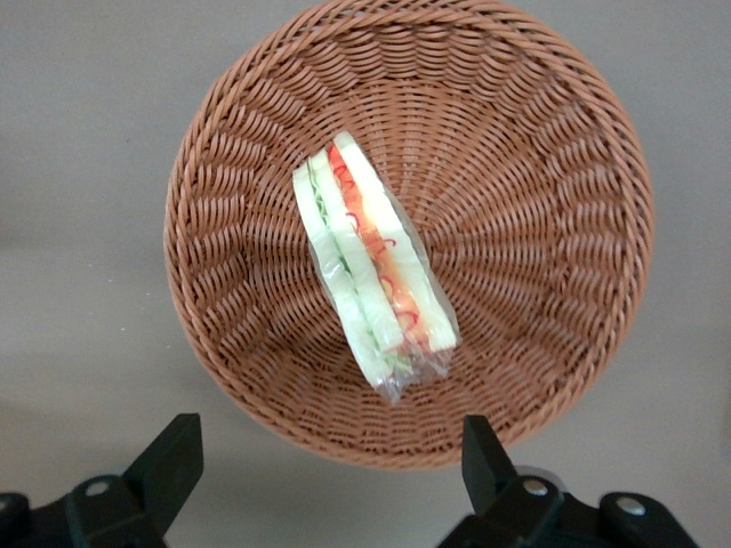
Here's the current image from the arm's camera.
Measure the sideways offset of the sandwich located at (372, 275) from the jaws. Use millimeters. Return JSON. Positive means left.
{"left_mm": -15}
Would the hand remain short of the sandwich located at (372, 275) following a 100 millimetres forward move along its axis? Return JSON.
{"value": false}
